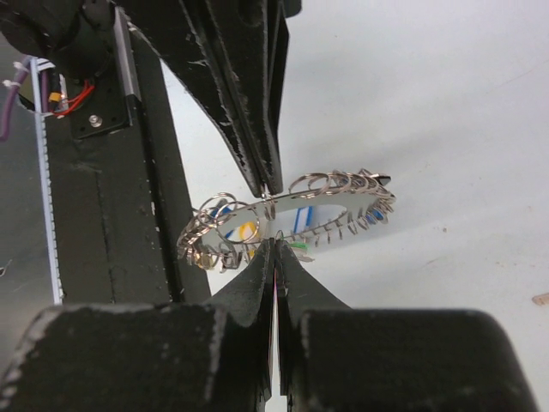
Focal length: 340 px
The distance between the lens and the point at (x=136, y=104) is 41.2 centimeters.
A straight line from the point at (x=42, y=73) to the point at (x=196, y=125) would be 22.9 centimeters long.
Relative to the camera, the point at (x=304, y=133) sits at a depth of 38.0 centimeters.
